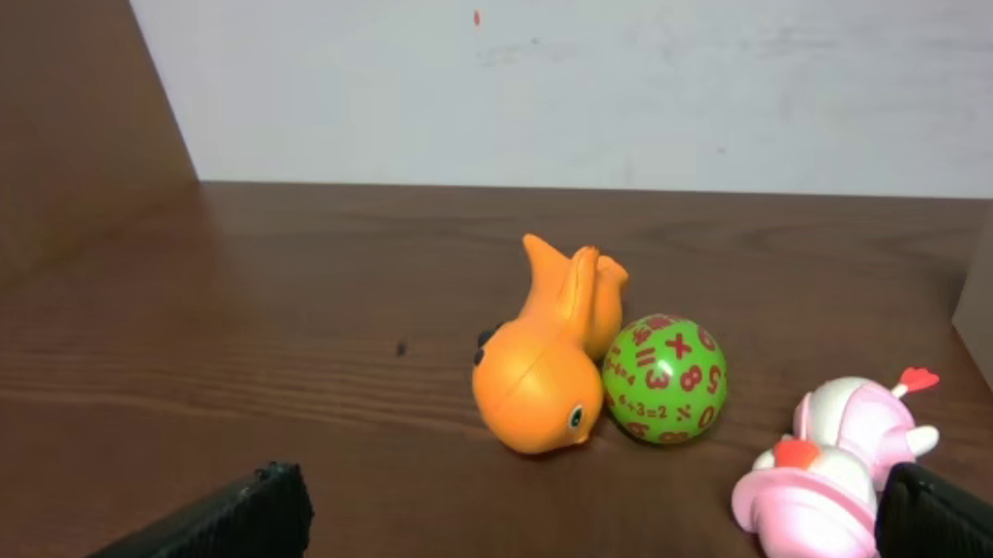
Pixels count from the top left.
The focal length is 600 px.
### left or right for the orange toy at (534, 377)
left

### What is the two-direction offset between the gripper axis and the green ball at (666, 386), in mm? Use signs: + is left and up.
[-41, -103]

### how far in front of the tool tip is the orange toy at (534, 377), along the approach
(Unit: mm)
173

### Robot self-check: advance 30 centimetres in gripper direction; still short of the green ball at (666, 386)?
no

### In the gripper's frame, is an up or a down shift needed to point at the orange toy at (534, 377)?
down

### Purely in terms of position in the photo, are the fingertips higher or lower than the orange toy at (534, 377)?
lower

